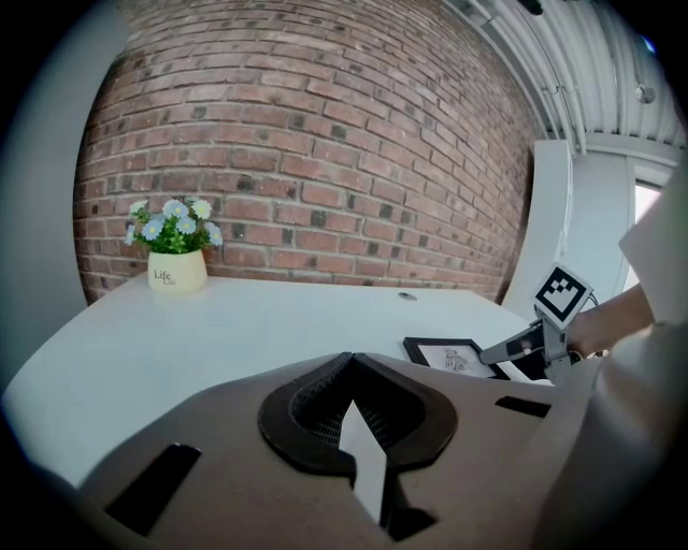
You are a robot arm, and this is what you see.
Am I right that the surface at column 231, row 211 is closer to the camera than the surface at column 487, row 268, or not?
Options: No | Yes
Yes

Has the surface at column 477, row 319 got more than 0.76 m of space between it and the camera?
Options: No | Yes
No

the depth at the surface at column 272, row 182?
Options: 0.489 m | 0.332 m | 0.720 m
0.332 m

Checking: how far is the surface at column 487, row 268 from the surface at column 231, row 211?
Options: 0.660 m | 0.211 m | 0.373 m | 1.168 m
1.168 m

